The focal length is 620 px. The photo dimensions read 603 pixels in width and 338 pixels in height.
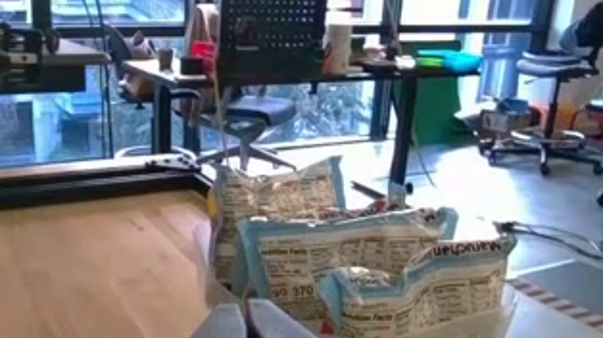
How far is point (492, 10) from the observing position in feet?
16.894

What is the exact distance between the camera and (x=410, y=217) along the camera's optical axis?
1.348 ft

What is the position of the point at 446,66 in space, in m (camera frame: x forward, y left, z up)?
(3.094, -0.650, 0.468)

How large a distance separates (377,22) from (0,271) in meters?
4.287

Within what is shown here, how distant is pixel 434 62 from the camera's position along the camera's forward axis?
10.224 ft

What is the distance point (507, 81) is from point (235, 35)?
11.351ft

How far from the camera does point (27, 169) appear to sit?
79.8cm

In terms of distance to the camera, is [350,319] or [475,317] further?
[475,317]

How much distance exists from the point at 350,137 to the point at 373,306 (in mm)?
4296

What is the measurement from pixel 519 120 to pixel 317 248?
486.9 cm

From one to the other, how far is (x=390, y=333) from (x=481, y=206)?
133.05 inches

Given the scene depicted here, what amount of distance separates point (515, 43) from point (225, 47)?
11.477ft

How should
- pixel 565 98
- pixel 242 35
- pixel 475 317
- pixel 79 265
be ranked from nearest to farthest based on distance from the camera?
pixel 475 317 → pixel 79 265 → pixel 242 35 → pixel 565 98

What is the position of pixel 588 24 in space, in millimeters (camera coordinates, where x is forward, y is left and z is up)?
(4604, -1862, 946)

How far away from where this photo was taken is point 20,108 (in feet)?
11.106

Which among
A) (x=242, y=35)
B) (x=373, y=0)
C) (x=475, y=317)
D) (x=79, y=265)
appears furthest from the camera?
(x=373, y=0)

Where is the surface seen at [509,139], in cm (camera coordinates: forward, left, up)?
(479.8, -145.0, 19.8)

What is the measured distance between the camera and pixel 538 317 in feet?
7.780

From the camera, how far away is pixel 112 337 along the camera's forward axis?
44.6cm

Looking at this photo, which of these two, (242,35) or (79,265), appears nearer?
(79,265)

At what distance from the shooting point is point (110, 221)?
681mm

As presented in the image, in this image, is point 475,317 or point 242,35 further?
point 242,35

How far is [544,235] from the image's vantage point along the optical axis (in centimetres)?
322.6
